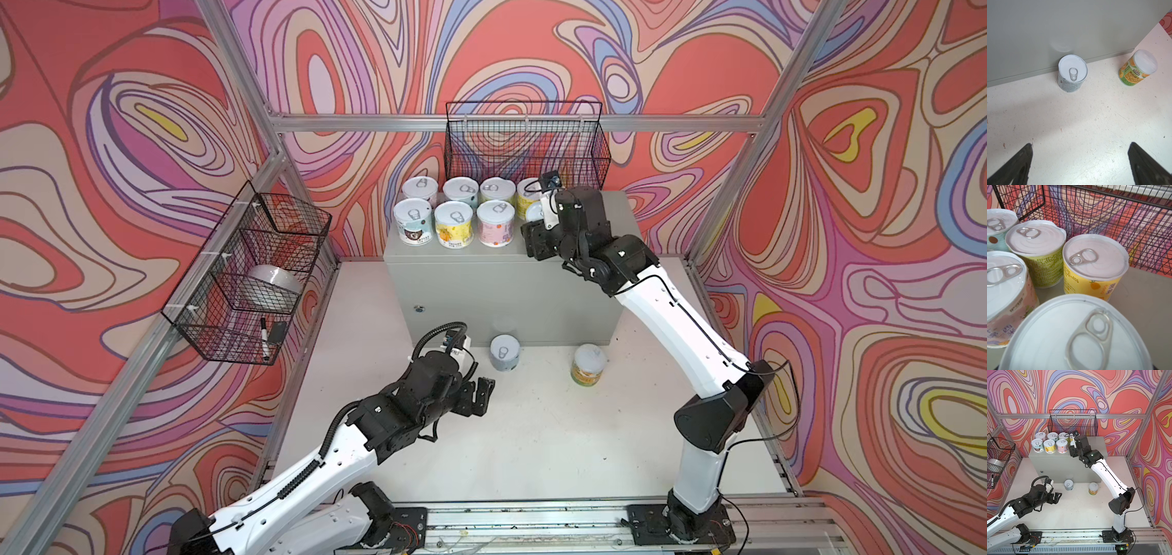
Sideways and up-down adjustment to point the claw at the green-orange can at (1137, 67)? Tell me briefly.
=> Jog 6.4 in right and 0.6 in up.
In the gripper's frame of reference, is the white-grey can at (1073, 73) up or down from the jaws' axis, and how much? Tell me briefly.
=> Target offset 0.4 in up.
How much more forward travel do the fingers need to be level with the white-grey can at (1073, 73)? Tell me briefly.
=> Approx. 7.2 in.
How much approach distance remains between the fingertips and the green-orange can at (1137, 67)? Tell me briefly.
=> The green-orange can at (1137, 67): 8.6 in.
Relative to my gripper, is the white-grey can at (1073, 73) on the left or the right? Tell me briefly.
=> My answer: left.
